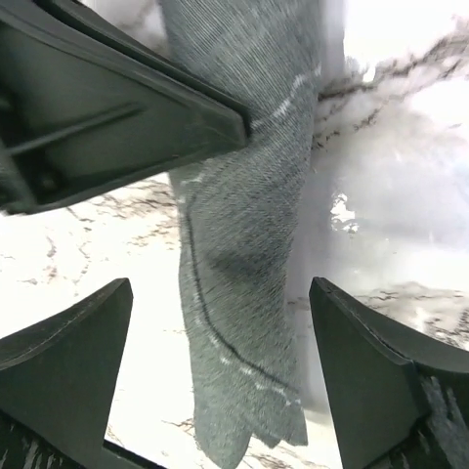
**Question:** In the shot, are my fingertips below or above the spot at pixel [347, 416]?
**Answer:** above

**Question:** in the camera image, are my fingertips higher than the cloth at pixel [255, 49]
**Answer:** no

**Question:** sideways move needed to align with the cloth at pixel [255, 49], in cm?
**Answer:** right by 1.3 cm

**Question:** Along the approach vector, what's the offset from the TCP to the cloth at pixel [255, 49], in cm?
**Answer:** 5.2 cm

